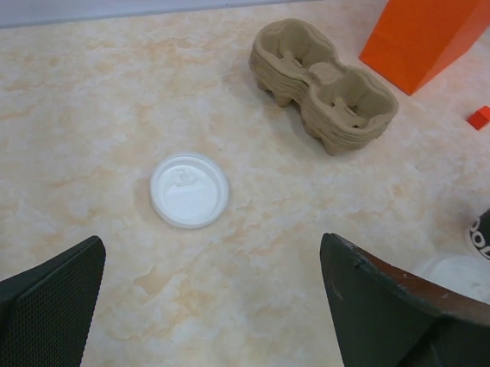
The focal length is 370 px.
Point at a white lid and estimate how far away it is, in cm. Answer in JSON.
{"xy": [189, 183], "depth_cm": 45.5}
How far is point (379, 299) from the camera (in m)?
0.095
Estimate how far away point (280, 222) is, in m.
0.466
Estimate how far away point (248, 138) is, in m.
0.529
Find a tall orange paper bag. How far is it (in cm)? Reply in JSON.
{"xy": [436, 20], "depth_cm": 52.1}
